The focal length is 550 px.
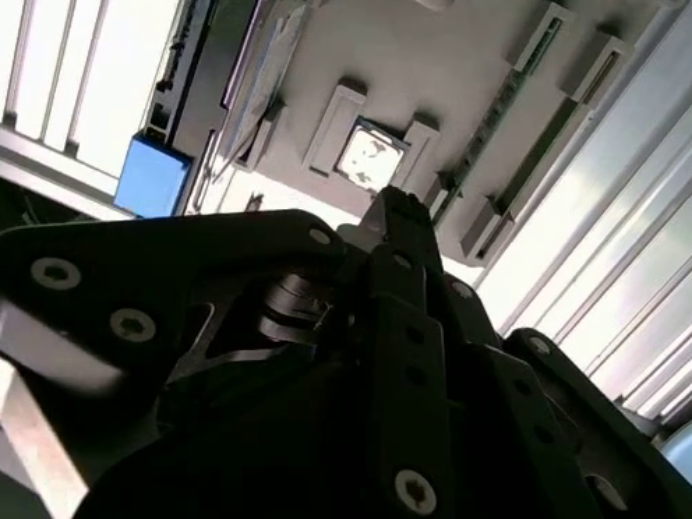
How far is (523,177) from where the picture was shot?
1.081 ft

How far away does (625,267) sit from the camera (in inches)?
14.67

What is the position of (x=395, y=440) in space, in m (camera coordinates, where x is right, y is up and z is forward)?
(0.006, -0.024, 0.072)

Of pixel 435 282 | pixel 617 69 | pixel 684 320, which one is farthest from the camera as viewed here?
pixel 684 320

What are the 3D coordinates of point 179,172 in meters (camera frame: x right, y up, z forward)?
(-0.055, 0.029, 0.184)

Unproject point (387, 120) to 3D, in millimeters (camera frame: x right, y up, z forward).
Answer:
(24, 82, 325)

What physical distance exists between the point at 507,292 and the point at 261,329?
0.31m

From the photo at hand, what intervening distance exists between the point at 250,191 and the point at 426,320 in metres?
0.28

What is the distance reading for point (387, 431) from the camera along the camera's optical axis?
7.2 centimetres

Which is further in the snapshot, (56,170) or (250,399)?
(56,170)

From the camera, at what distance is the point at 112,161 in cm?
35.6

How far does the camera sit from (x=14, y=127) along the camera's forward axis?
35.0 centimetres

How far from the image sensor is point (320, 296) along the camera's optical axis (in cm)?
11.5

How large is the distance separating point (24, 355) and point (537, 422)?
0.248 feet

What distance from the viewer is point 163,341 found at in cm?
7.4

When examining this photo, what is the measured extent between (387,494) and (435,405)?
0.069ft

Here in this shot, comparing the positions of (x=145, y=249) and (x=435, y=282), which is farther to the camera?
(x=435, y=282)

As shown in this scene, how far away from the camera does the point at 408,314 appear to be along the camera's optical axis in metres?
0.10

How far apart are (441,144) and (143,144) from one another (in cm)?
19.7

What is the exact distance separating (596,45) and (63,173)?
33.2 centimetres

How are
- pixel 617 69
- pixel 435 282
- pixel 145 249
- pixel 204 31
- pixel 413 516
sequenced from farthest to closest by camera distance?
pixel 617 69, pixel 204 31, pixel 435 282, pixel 145 249, pixel 413 516

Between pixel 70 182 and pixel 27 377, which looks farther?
pixel 70 182

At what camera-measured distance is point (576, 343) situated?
40.5cm
